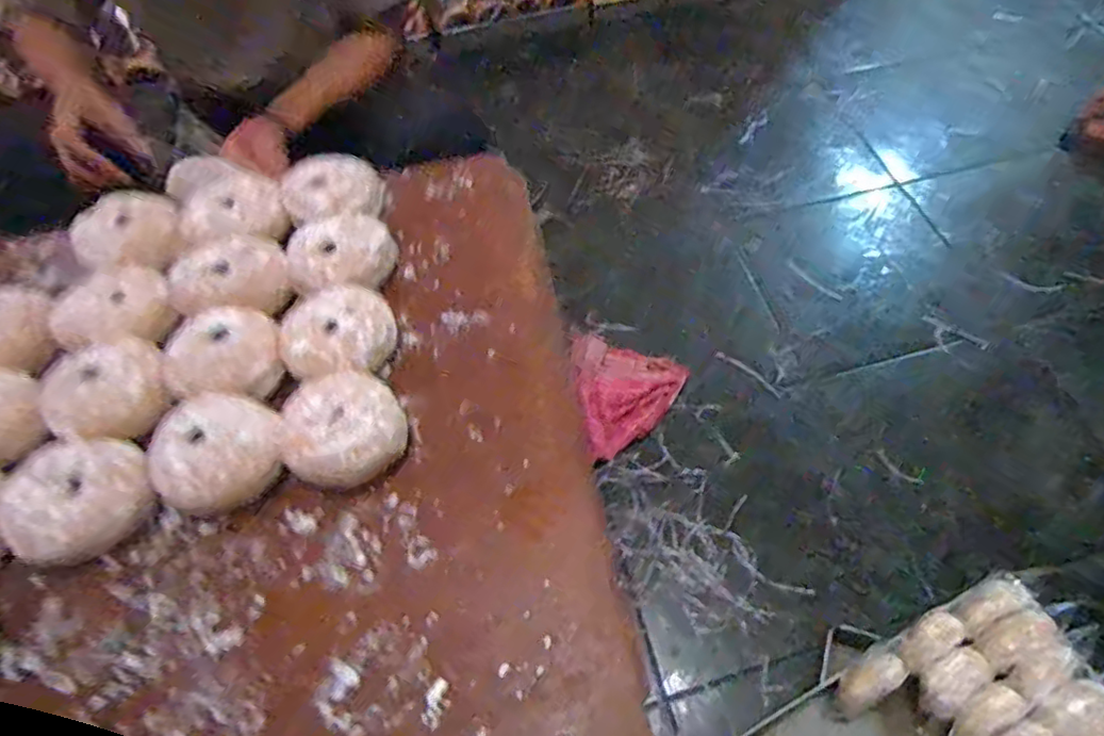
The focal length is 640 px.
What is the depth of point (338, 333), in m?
0.492
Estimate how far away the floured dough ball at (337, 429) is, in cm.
46.6
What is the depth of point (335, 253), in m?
0.533
